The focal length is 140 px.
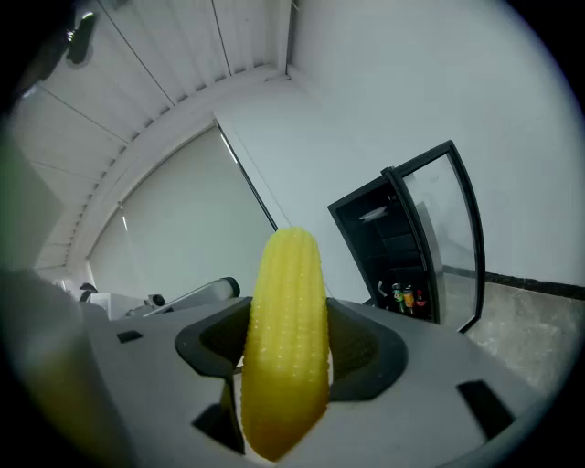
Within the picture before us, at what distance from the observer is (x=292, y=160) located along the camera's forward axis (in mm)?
1131

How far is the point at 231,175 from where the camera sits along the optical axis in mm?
1330

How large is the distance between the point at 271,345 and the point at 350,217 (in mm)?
792

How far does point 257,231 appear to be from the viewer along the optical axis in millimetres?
1355

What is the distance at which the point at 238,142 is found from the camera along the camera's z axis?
3.697 feet

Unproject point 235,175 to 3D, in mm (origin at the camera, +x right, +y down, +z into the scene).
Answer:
(-603, -591, 1332)

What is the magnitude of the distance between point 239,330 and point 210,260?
152.9 cm

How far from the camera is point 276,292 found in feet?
0.26

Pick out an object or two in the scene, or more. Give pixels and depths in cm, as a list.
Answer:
- corn (287,339): 6.4 cm
- fridge (383,246): 87.1 cm

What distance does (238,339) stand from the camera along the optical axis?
6.8cm

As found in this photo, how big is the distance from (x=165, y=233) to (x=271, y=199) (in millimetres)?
1345

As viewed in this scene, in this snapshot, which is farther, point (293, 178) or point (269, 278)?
point (293, 178)

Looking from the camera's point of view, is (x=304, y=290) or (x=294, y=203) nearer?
(x=304, y=290)

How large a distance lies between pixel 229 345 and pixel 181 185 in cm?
184.7

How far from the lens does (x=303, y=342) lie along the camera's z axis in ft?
0.21

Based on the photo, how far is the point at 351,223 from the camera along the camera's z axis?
755 millimetres

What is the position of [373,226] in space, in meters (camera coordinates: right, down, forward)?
(0.545, -0.034, 0.859)

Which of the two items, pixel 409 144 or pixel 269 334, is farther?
pixel 409 144
